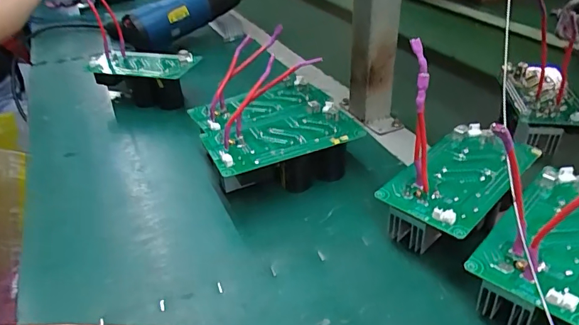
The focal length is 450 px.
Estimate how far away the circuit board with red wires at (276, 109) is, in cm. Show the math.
Opposite edges: (247, 35), (335, 180)
True size ≈ 18.7 cm
Size in pixels = √((335 - 247)² + (180 - 35)²) = 170 px
Distance from the camera = focal length × true size / size in pixels = 450 × 18.7 / 170 = 49.5 cm
